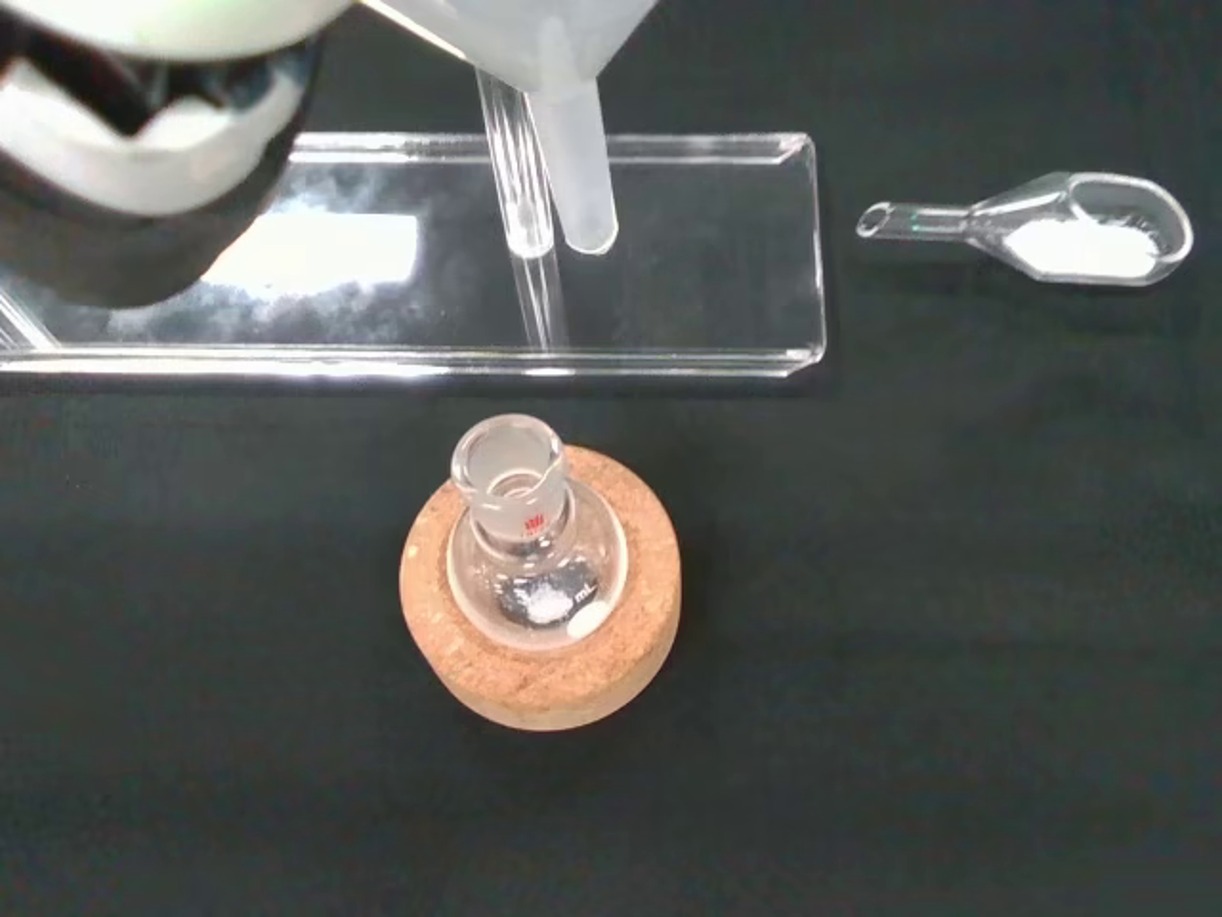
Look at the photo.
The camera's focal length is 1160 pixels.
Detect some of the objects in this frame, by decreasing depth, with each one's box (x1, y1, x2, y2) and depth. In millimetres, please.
1. clear plastic tray: [0, 134, 827, 382], 407 mm
2. glass weighing scoop: [857, 172, 1193, 287], 389 mm
3. glass tube: [475, 69, 569, 352], 364 mm
4. glass round-bottom flask: [447, 415, 628, 651], 298 mm

